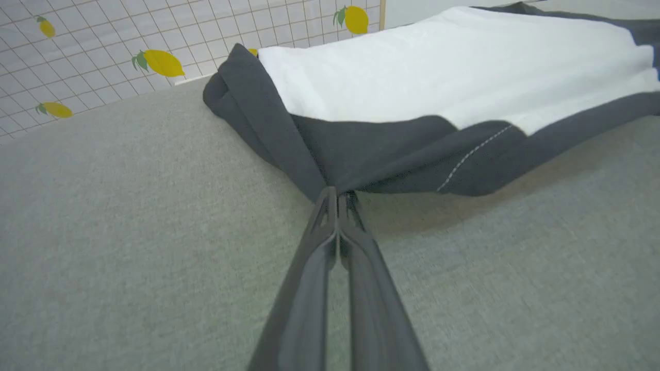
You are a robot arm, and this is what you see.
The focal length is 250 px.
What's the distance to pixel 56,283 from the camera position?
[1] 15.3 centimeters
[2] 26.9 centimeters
1
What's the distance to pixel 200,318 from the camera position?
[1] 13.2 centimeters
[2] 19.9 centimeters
1
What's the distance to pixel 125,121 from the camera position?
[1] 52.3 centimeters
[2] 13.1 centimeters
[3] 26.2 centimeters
3
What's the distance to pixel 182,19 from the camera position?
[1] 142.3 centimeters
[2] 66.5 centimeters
2
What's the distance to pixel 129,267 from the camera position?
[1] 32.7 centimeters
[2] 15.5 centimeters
2
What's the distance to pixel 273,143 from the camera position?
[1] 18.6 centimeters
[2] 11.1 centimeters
1
